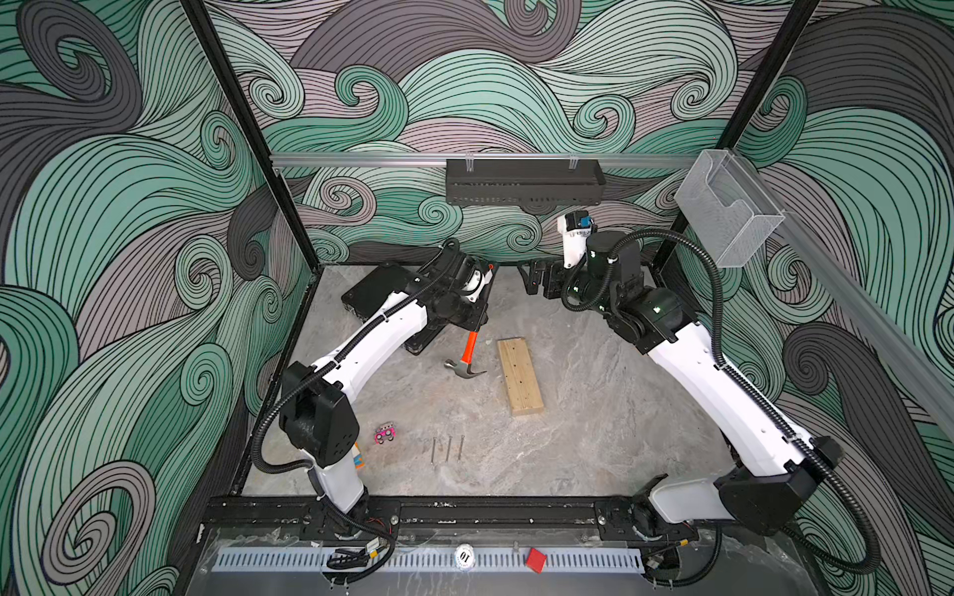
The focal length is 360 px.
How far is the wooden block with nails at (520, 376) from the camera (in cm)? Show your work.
Actual size ≈ 20.4 cm
Edge pixels: (512, 338), (529, 414)
Size in pixels = √((529 - 512)² + (414 - 338)²) = 78 px
Depth = focal length · actual size / size in pixels = 360 · 20.4 / 78 = 94.2 cm
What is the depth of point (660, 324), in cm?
46.0
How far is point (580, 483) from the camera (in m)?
0.798
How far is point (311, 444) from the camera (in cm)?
47.1
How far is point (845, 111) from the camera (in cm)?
66.1
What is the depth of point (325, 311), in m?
1.114
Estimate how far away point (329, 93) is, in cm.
85.3
